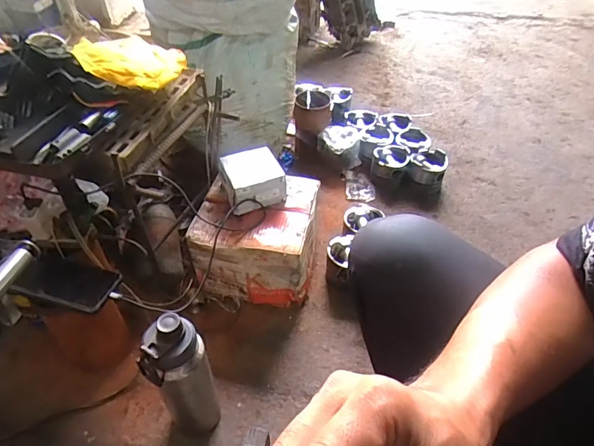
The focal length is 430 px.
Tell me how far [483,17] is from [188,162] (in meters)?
1.620

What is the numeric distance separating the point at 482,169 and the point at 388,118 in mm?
302

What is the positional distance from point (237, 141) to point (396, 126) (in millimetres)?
448

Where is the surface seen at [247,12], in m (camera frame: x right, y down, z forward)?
(-0.112, -0.476, 0.977)

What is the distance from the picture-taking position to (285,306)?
2.849ft

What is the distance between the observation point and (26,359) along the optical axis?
792 mm

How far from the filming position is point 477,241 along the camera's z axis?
39.73 inches

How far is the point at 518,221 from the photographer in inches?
41.50

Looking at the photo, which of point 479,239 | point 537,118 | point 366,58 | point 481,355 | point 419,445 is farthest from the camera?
point 366,58

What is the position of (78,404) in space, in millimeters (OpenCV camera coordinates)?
(-385, 319, 748)

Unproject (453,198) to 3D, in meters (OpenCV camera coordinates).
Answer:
(0.413, -0.065, 1.122)

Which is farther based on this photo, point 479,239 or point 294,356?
point 479,239

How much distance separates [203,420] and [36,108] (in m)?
0.561

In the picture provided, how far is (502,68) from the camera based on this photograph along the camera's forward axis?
5.348 feet

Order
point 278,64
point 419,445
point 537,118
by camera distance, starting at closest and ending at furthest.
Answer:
point 419,445 < point 278,64 < point 537,118

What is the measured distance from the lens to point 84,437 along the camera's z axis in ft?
2.263

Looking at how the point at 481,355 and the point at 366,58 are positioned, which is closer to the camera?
the point at 481,355

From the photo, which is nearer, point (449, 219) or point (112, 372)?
point (112, 372)

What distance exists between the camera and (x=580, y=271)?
33.3cm

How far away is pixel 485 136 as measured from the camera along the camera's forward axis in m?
1.313

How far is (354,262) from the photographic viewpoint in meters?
0.441

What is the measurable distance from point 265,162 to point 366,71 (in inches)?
37.55

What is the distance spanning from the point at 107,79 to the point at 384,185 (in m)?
0.708
